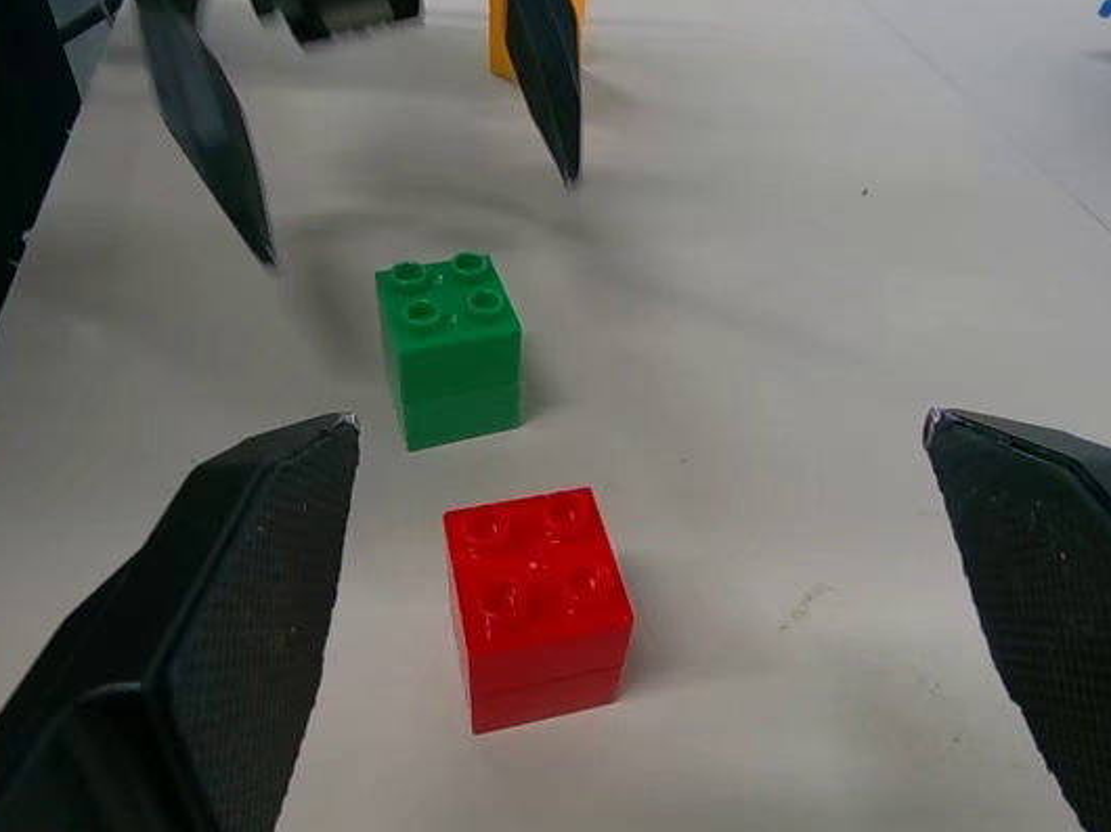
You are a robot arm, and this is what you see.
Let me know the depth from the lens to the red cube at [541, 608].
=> It's about 14.1 cm away.
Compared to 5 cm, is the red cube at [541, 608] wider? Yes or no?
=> No.
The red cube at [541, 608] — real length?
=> I make the red cube at [541, 608] about 4.2 cm.
